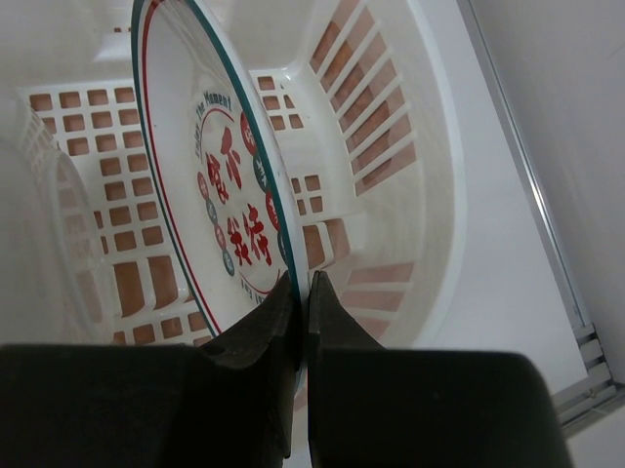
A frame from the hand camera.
The depth of the surface at (x=609, y=274) is 46.3cm.
From the viewpoint of this photo, the surface at (x=499, y=190) is 45.5cm away.
Relative to the camera, the surface at (x=483, y=88) is deeper than the surface at (x=250, y=253) by 28.4cm.
The photo places the surface at (x=406, y=389) at a depth of 3.1cm.
The direct distance between the surface at (x=499, y=190) and the surface at (x=483, y=88) works out to 13.4cm.
Of the surface at (x=423, y=313) and the surface at (x=507, y=269), the one with the larger depth is the surface at (x=507, y=269).
